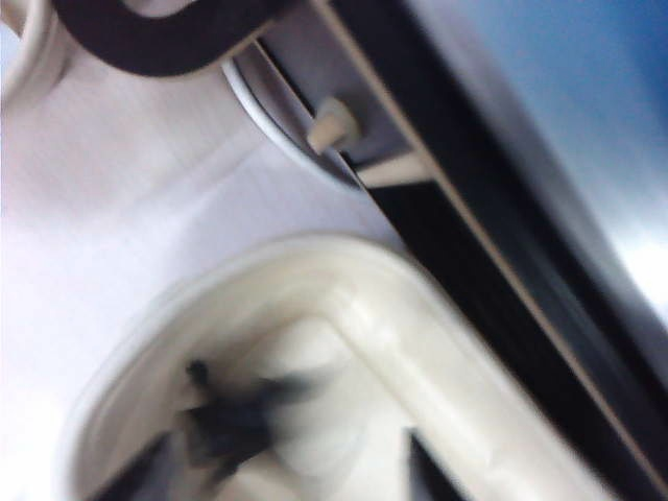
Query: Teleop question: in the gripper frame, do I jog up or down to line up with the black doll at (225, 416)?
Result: Go down.
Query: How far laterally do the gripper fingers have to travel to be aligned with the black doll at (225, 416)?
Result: It comes to 3.1 centimetres to the left.
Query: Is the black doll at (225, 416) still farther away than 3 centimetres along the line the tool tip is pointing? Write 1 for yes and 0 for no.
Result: 1
